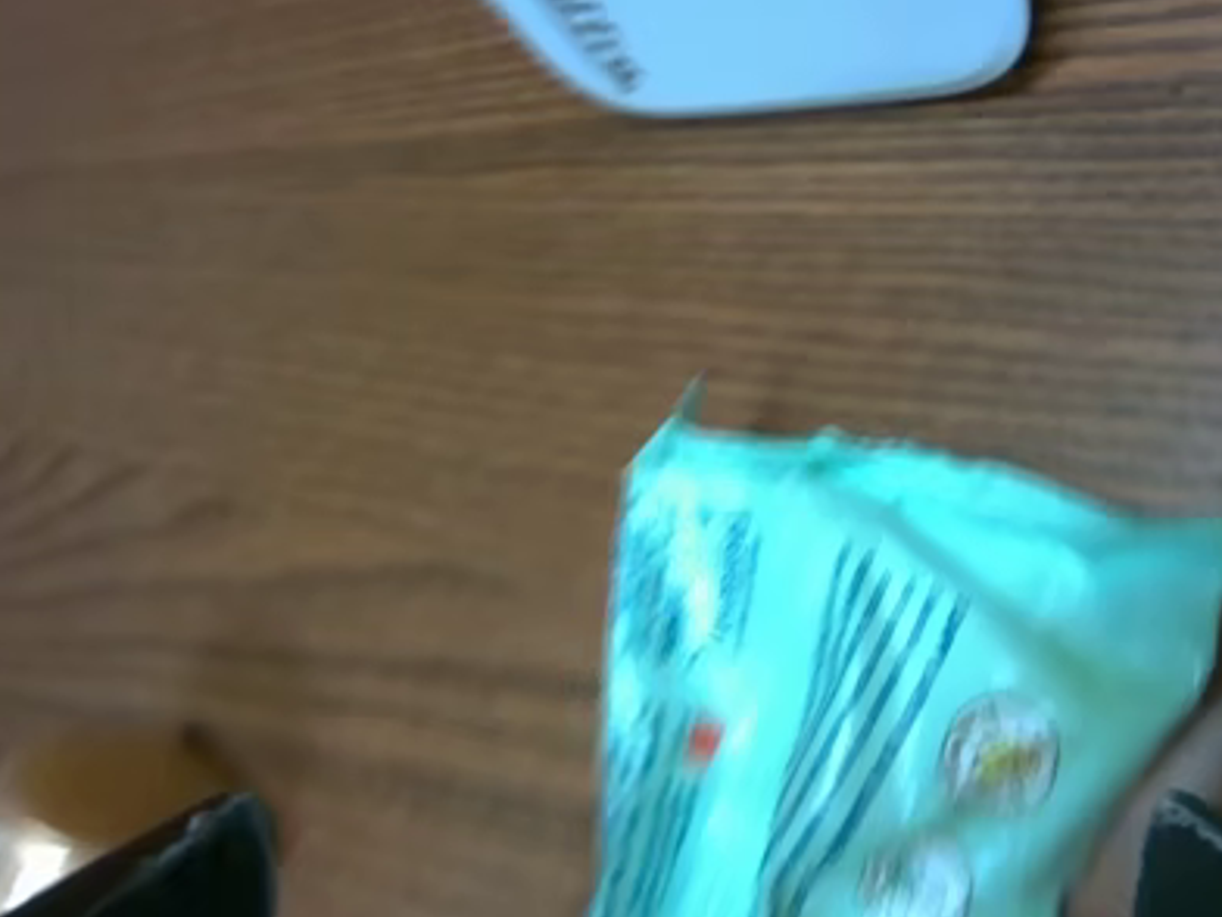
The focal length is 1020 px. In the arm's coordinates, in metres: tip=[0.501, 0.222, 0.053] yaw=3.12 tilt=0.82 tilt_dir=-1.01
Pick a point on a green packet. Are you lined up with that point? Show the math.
Green packet: at (911, 647)
Going straight down, the gripper lands at: (825, 818)
Error right in the picture: about 0.012 m
Error up in the picture: about 0.019 m
Picture right, in the arm's axes = (cos(yaw), sin(yaw)) = (cos(3.12), sin(3.12)) = (-1.000, 0.022)
Picture up, in the arm's axes = (-sin(yaw), cos(yaw)) = (-0.022, -1.000)
Move = error right * picture right + error up * picture up = 0.012 * (-1.000, 0.022) + 0.019 * (-0.022, -1.000) = (-0.012, -0.019) m
Target = tip + move = (0.501, 0.222) + (-0.012, -0.019) = (0.489, 0.203) m
Length of the move = sqrt((-0.012)^2 + (-0.019)^2) = 0.022 m
Lined up (within 0.02 m)? 0.022 >= 0.02, so no
